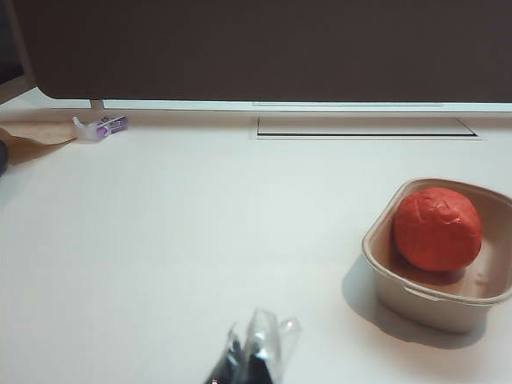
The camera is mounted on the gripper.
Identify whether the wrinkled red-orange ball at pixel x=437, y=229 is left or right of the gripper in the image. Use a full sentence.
Relative to the gripper, the wrinkled red-orange ball at pixel x=437, y=229 is on the right.
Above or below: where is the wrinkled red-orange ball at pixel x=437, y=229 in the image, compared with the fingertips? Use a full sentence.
In the image, the wrinkled red-orange ball at pixel x=437, y=229 is above the fingertips.
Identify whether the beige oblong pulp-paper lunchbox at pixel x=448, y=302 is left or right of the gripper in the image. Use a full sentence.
Relative to the gripper, the beige oblong pulp-paper lunchbox at pixel x=448, y=302 is on the right.
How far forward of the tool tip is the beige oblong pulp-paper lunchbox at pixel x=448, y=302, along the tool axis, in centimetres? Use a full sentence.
The gripper's remaining advance to be level with the beige oblong pulp-paper lunchbox at pixel x=448, y=302 is 13.7 centimetres.
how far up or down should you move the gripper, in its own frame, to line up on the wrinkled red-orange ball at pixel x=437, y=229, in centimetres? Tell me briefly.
Move 10.0 centimetres down.
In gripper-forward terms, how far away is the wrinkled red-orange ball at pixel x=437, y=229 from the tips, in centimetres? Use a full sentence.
In the pointing direction, the distance still to close between the jaws and the wrinkled red-orange ball at pixel x=437, y=229 is 20.8 centimetres.
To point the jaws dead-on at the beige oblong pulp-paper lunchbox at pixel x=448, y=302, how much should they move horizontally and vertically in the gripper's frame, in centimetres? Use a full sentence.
It's 12.1 centimetres right and 11.2 centimetres down in the gripper's frame.
